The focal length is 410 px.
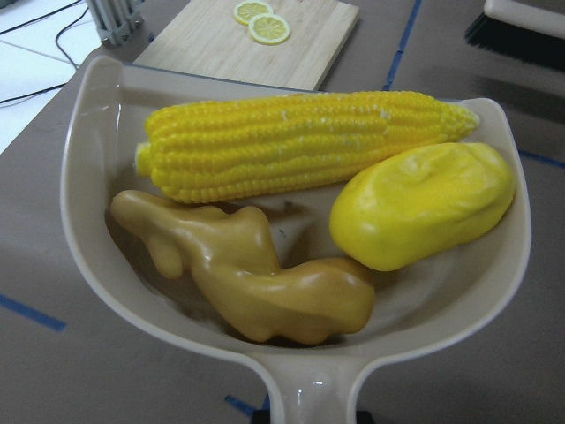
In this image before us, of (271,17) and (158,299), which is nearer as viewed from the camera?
(158,299)

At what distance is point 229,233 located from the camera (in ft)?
0.550

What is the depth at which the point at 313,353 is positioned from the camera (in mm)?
143

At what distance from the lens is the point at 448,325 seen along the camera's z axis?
16.3 centimetres

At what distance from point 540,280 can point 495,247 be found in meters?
0.298

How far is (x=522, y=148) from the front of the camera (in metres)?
0.514

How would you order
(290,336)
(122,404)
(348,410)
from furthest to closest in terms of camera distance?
(122,404), (290,336), (348,410)

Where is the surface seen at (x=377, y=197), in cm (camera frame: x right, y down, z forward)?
(4.0, -0.7, 17.2)

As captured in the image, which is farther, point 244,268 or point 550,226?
point 550,226

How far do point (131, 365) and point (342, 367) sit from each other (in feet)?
0.986

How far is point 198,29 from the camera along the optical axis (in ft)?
1.923

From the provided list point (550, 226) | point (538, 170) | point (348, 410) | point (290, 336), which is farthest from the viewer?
point (538, 170)

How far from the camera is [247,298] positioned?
0.520 ft

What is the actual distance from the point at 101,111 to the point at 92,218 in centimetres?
6.0

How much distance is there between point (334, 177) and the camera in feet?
0.631

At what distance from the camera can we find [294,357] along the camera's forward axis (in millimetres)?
136

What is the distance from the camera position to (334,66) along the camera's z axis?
0.581m

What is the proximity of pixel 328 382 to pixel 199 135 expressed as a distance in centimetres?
10.8

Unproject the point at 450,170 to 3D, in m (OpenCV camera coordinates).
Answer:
(0.073, -0.019, 0.178)

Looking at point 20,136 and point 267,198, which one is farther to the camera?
point 20,136

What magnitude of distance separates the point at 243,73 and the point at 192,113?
0.399 meters

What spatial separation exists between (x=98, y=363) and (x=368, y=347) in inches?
12.14

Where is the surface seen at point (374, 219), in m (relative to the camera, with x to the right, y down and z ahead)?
(0.038, 0.002, 0.169)
